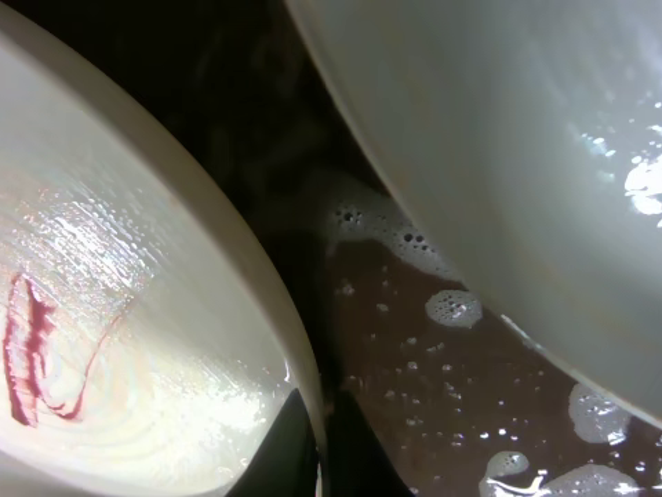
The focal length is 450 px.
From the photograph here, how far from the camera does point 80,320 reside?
0.105 m

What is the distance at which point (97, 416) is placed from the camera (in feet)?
0.412

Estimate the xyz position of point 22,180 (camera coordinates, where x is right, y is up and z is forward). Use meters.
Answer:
(-0.061, 0.013, 0.086)

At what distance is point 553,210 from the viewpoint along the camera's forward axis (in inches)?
2.72

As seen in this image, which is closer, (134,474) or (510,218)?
(510,218)

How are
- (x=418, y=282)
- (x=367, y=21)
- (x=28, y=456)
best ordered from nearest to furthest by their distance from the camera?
(x=367, y=21), (x=418, y=282), (x=28, y=456)

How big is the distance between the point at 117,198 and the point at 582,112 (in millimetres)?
78

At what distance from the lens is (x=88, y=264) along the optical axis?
0.094 metres

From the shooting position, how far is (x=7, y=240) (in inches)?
3.77

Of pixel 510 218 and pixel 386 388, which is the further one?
pixel 386 388

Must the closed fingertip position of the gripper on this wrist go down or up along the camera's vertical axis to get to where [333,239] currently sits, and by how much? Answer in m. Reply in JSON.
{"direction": "up", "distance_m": 0.036}

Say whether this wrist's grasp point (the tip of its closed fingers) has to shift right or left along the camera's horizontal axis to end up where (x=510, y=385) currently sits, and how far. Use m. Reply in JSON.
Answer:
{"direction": "right", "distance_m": 0.038}

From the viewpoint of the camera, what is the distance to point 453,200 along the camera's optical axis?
7.2cm

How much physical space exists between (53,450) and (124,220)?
0.106 meters

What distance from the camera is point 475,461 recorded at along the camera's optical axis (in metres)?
0.102

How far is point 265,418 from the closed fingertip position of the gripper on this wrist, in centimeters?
1.7

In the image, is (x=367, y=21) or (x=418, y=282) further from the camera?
(x=418, y=282)

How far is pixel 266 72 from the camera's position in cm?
6.7

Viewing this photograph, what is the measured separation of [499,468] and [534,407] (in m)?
0.020

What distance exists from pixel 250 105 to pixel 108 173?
0.101 feet

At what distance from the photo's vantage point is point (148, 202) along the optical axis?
0.266 feet

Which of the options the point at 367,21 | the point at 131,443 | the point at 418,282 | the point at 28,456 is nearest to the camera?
the point at 367,21

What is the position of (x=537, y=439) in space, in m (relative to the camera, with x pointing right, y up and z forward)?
(0.043, -0.040, 0.095)

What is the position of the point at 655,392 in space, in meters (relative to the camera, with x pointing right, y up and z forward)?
(0.058, -0.026, 0.081)

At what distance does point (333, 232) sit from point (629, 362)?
5.7 cm

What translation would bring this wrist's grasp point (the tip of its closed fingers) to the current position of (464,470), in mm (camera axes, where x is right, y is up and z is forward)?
(33, -17, 8)
